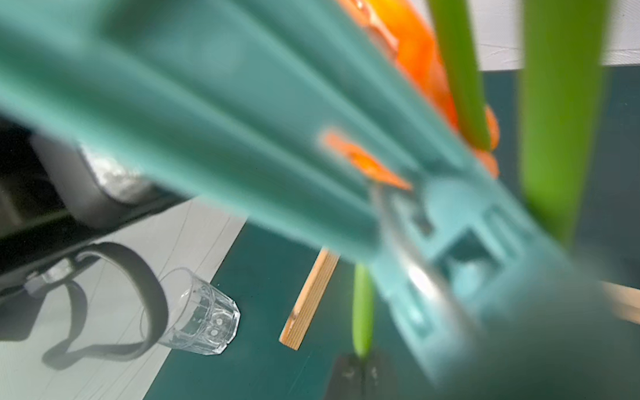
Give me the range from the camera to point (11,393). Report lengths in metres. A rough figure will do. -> 0.53
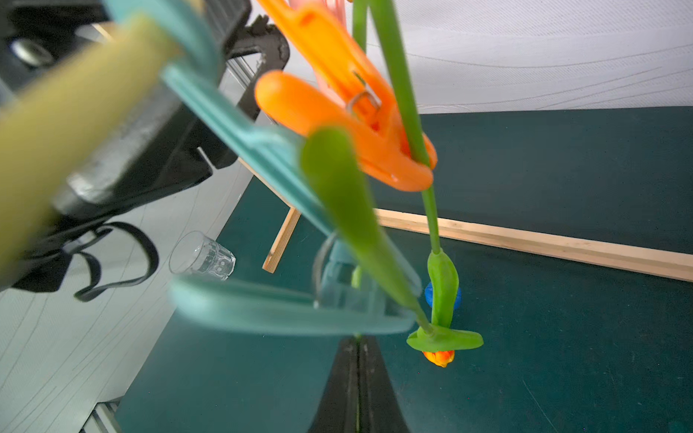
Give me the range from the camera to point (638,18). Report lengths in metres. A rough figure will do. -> 0.31
